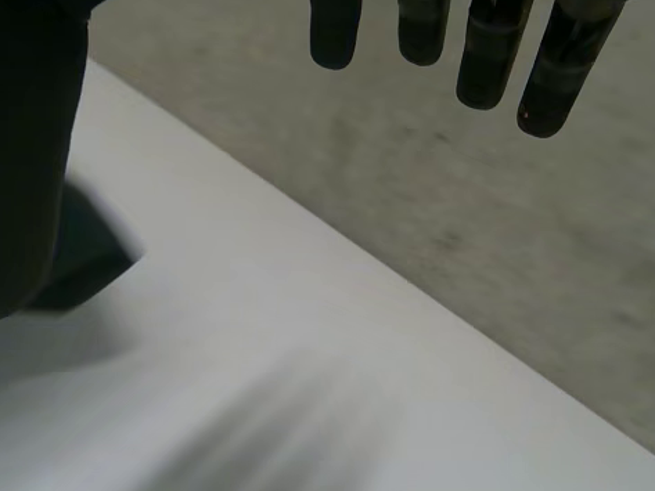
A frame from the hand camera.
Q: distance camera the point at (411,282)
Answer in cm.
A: About 68.4 cm
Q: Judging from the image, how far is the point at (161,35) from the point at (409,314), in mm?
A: About 518 mm
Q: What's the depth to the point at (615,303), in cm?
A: About 59.5 cm
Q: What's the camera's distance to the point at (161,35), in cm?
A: About 76.2 cm
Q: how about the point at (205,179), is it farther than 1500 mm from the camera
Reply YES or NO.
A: NO
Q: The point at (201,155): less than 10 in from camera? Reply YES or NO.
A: NO
